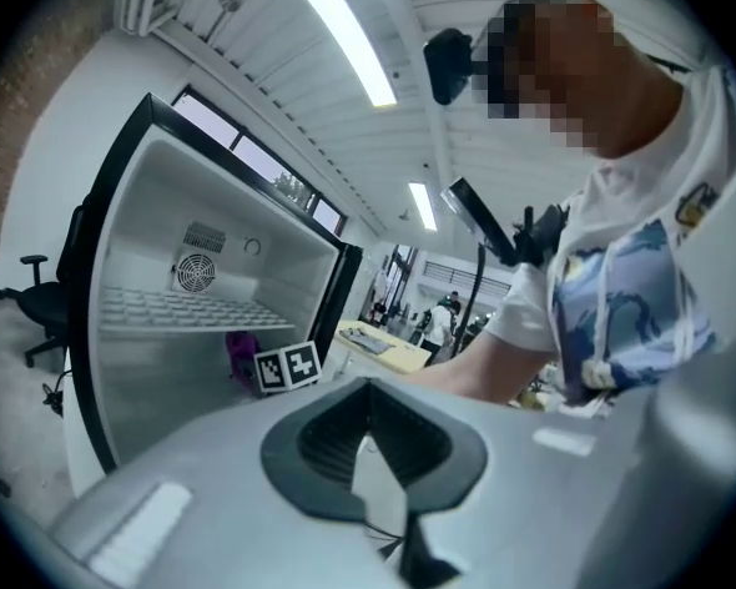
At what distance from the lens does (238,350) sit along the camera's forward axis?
1.069 ft

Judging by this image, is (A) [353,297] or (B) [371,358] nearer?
(B) [371,358]

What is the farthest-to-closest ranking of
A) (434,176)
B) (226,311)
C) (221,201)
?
(434,176) → (226,311) → (221,201)

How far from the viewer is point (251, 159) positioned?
1806 mm

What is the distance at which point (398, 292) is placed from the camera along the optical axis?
4.437 metres

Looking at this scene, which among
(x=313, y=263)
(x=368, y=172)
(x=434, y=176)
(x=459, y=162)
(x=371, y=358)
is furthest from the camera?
(x=368, y=172)

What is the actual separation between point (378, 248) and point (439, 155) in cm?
300.7

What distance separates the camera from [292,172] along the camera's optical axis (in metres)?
2.362

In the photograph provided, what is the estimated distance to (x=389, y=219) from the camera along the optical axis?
145.53 inches

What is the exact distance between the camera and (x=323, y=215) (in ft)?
10.452

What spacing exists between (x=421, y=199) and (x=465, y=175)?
0.577 m

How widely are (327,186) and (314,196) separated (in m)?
0.299

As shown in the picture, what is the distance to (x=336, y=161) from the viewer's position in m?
2.336

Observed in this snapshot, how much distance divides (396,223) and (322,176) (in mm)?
1878

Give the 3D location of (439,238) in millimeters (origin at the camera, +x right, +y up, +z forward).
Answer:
(1475, 1132, 3637)

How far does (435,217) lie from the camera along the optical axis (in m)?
2.386

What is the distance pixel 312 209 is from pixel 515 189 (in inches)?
114.59

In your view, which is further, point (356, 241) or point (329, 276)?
point (356, 241)

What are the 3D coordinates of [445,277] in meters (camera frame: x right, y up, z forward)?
(1.808, 0.384, 4.179)

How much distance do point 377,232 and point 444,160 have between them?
270.5 centimetres

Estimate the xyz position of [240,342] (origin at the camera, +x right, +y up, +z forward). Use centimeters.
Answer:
(-25.9, -10.0, 33.3)

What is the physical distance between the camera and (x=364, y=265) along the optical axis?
11.651ft

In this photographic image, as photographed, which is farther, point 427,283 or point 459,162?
point 427,283
